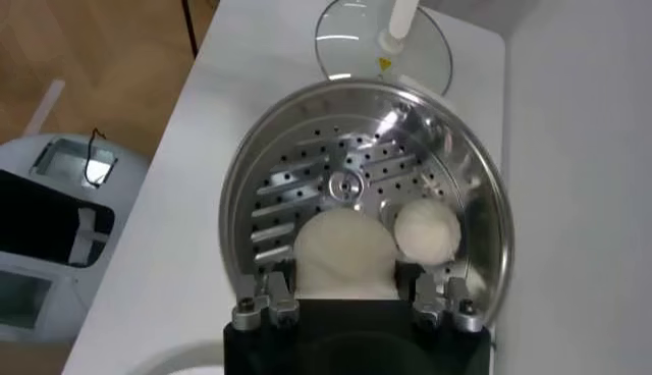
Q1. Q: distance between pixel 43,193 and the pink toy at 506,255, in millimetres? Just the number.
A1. No pink toy visible.

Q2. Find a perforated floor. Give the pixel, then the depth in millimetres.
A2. 307,182, 391 millimetres

